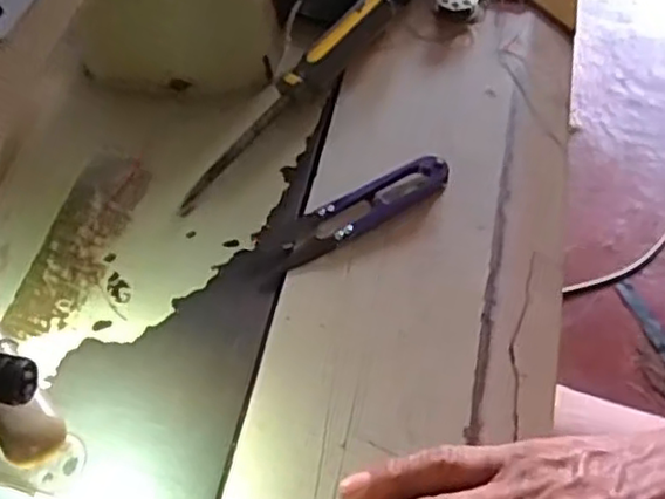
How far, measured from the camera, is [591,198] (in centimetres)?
128.6

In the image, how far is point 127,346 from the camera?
35.4 centimetres

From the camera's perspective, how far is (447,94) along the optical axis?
43.1cm

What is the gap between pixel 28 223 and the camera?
0.398m

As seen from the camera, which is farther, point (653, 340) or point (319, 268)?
point (653, 340)

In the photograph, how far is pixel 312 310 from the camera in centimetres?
35.7

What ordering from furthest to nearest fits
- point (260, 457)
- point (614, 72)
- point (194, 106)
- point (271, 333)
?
point (614, 72) → point (194, 106) → point (271, 333) → point (260, 457)

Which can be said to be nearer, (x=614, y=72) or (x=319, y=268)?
(x=319, y=268)

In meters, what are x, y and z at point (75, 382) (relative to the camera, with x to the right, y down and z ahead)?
(-0.111, 0.057, 0.346)

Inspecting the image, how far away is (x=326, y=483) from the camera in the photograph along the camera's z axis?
0.312 m

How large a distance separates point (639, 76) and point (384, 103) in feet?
3.998

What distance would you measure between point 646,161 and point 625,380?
443 mm

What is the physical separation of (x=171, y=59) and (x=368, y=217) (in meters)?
0.145

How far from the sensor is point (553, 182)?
1.356 ft

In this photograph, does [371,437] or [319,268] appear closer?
[371,437]

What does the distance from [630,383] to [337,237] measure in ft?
2.879

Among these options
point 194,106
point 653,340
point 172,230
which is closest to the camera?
point 172,230

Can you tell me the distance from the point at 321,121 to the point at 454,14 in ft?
0.361

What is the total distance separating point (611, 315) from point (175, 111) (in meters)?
0.917

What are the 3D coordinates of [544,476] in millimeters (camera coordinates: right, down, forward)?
(76, 81, 287)

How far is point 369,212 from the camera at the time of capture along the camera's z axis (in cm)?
37.6

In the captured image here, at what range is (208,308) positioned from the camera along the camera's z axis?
14.31 inches

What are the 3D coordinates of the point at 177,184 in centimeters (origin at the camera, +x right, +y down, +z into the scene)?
(-8.0, -3.4, 40.7)
